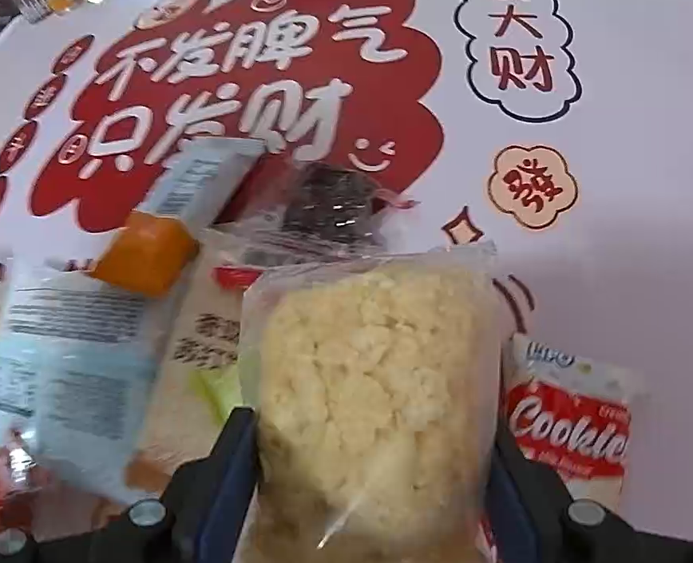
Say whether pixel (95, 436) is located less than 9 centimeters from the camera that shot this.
Nope
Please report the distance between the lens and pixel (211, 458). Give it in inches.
3.8 inches
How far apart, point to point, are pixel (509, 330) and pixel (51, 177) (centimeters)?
35.7 centimeters
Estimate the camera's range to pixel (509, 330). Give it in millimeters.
217 millimeters
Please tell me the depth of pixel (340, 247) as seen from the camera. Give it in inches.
9.3 inches
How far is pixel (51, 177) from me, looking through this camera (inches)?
13.4 inches
